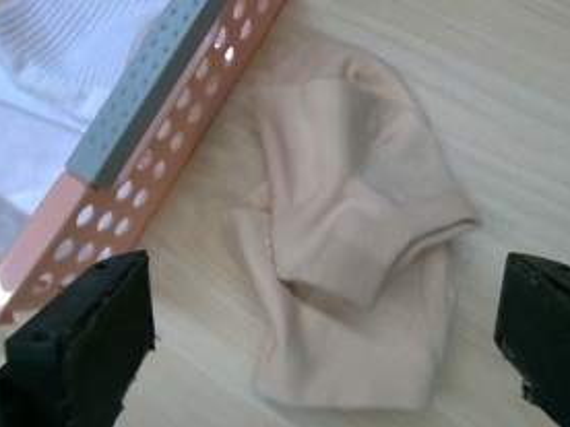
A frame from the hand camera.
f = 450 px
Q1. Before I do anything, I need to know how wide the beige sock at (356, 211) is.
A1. 3.8 in

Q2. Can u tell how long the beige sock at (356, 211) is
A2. 6.3 in

